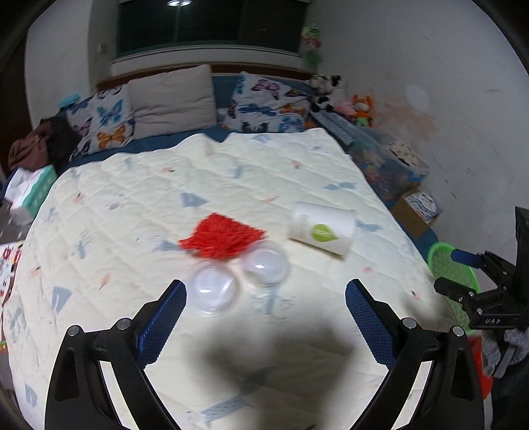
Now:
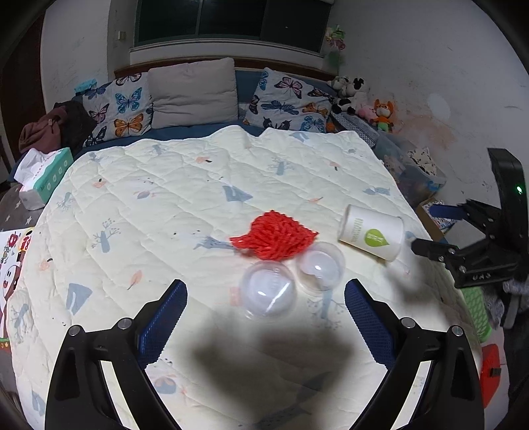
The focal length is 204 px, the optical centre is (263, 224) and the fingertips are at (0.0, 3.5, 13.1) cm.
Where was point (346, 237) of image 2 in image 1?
[295, 234]
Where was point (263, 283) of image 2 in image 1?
[208, 281]
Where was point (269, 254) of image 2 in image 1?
[211, 253]
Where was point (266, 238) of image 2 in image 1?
[206, 239]
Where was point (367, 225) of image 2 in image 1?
[314, 220]
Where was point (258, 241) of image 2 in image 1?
[200, 242]
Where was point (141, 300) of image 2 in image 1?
[109, 298]
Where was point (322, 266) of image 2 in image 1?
[266, 263]
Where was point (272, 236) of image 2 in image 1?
[210, 237]
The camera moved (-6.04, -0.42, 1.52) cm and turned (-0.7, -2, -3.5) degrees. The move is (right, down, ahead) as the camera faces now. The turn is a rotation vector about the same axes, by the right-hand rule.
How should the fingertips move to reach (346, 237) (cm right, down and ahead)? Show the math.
Match in image 1: (295, 234)
Lens distortion: too large to triangulate
Depth: about 25.4 cm
Right of the camera: about 11.0 cm
Down from the camera: about 1.6 cm
Offset = (right, down, depth) - fingertips = (11.0, 1.6, 25.4) - (0.0, 3.5, 13.1) = (11.0, -1.9, 12.3) cm
Between the fingers? no
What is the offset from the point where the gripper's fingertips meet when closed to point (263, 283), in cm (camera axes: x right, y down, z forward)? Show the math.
Match in image 1: (208, 281)
Lens distortion: small
With the camera's turn undone = (208, 281) rotated by (0.7, 2, 3.5) degrees = (212, 275)
Parallax in x = 212 - 263 = -51 px
Pixels from centre = 212 - 263 = -51 px
Depth = (focal length * move right - pixels from centre * move ahead) / parallax = (204 * (-6.04) - (-51) * 1.52) / (-51) = (-1232.16 - (-77.52)) / (-51) = -1154.64 / (-51) = 22.6 cm
Right of the camera: about 0.0 cm
Down from the camera: about 6.7 cm
Offset = (right, down, depth) - fingertips = (0.0, 6.7, 22.6) - (0.0, 3.5, 13.1) = (0.0, 3.2, 9.5) cm
Between the fingers? no
